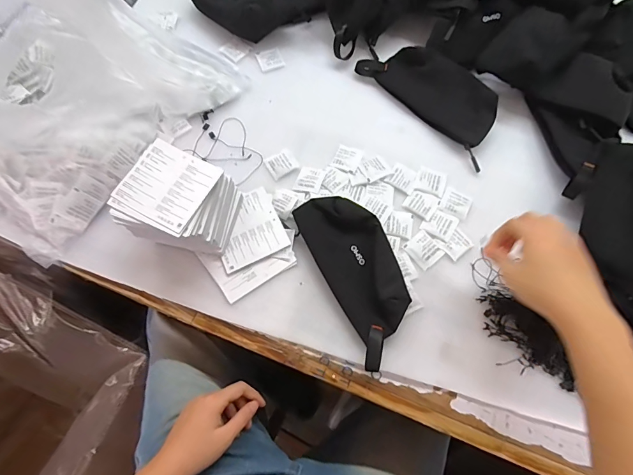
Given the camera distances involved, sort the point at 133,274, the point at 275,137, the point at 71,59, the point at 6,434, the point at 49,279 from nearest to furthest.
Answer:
the point at 71,59 < the point at 133,274 < the point at 275,137 < the point at 49,279 < the point at 6,434

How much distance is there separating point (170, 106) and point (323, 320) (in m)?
0.38

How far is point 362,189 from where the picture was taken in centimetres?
51.7

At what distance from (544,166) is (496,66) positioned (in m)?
0.17

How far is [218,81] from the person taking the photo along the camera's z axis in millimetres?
576

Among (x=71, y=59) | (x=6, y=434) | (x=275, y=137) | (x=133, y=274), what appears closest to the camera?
(x=71, y=59)

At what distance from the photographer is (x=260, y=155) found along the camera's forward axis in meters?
0.55

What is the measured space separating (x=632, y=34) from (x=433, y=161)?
346mm

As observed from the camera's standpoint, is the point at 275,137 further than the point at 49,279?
No

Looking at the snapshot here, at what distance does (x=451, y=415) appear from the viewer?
0.42 m

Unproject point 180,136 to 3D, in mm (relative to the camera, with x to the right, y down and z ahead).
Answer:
(-209, -155, 566)

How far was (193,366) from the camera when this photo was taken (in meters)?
0.53

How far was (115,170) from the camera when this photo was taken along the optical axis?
0.51 m

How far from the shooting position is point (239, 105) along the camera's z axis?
0.58 m

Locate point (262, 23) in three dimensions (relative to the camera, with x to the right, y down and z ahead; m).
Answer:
(-0.089, -0.350, 0.607)

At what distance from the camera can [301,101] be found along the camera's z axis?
58.6cm

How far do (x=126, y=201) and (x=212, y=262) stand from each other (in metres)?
0.12

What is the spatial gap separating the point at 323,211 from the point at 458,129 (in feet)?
0.80

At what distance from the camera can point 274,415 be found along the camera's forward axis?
1047 mm

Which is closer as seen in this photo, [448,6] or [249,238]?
[249,238]

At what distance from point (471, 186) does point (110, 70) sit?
0.50 metres

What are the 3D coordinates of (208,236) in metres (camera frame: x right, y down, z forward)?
(-0.128, -0.001, 0.439)

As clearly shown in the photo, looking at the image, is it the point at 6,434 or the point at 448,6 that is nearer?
the point at 448,6
